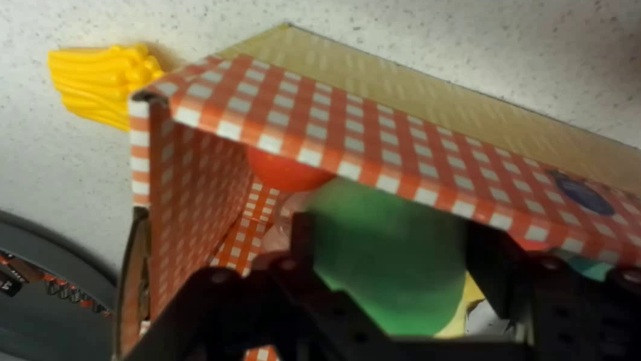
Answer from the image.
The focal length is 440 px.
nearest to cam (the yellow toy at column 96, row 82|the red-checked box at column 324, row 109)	the red-checked box
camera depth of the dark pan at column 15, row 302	42 cm
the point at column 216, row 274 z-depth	11 cm
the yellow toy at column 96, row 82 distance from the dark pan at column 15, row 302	33 cm
